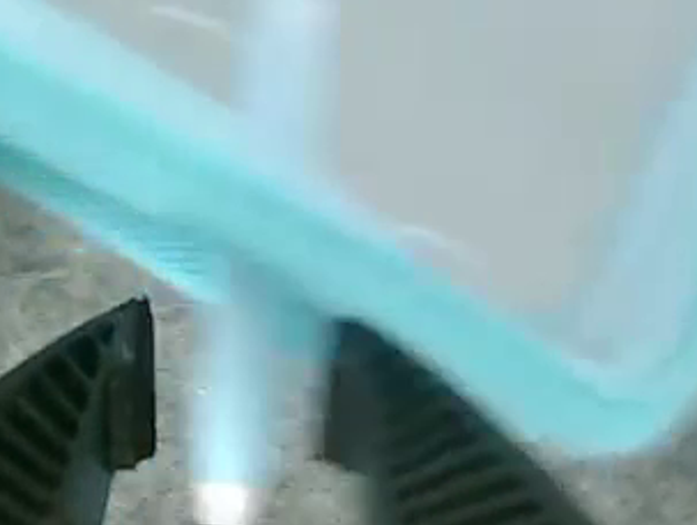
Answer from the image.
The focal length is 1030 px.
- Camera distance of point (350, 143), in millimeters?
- 229 mm
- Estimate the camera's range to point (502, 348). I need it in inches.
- 6.3 in
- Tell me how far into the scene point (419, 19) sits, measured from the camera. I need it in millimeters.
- 226 mm
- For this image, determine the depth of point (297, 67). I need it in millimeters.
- 222 mm
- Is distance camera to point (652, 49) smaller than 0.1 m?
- Nope
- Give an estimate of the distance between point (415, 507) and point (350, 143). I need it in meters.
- 0.138 m
